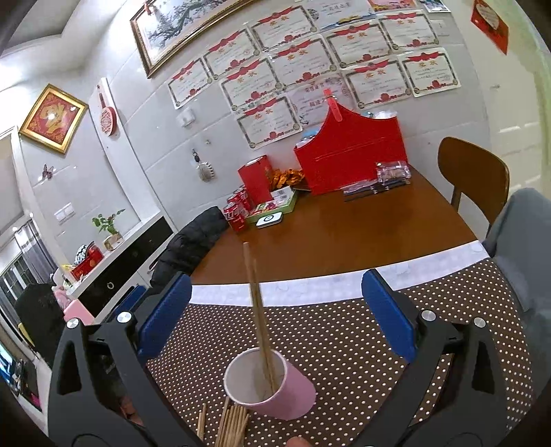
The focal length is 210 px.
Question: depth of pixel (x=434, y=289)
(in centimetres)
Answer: around 26.7 cm

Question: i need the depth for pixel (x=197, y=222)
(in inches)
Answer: around 36.3 in

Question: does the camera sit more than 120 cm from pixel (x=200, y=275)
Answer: no

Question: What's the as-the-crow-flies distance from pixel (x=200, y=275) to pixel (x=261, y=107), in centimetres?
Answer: around 76.9 cm

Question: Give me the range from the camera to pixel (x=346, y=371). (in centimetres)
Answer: around 23.0 cm

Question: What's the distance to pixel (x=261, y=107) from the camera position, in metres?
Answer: around 0.906 m

